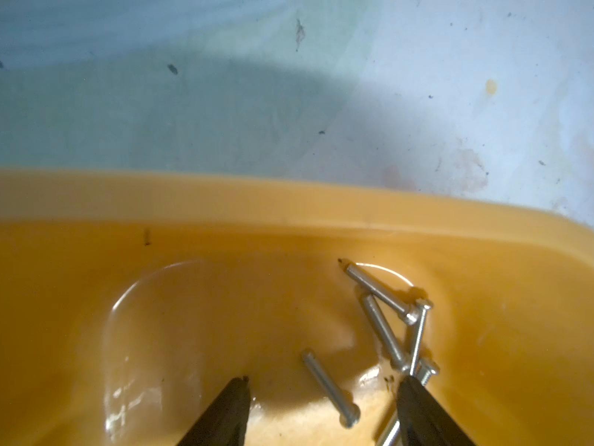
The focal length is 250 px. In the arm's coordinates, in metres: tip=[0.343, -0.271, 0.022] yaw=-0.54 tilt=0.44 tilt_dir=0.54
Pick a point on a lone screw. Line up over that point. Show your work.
Lone screw: pixel (331, 388)
Where the gripper would land: (321, 374)
Gap right in the image ≈ 0.004 m
Gap up in the image ≈ -0.005 m
Image right, in the arm's axes = (cos(yaw), sin(yaw)) = (cos(-0.54), sin(-0.54)) = (0.858, -0.514)
Image up, in the arm's axes = (-sin(yaw), cos(yaw)) = (0.514, 0.858)
Move = gap right × image right + gap up × image up = 0.004 × (0.858, -0.514) + (-0.005) × (0.514, 0.858) = (0.001, -0.006) m
New position = tip + move = (0.343, -0.271) + (0.001, -0.006) = (0.344, -0.277) m
Length of the move = √(0.001² + (-0.006)²) = 0.006 m
Lined up to begin with (within 0.02 m)? 0.006 < 0.02, so yes
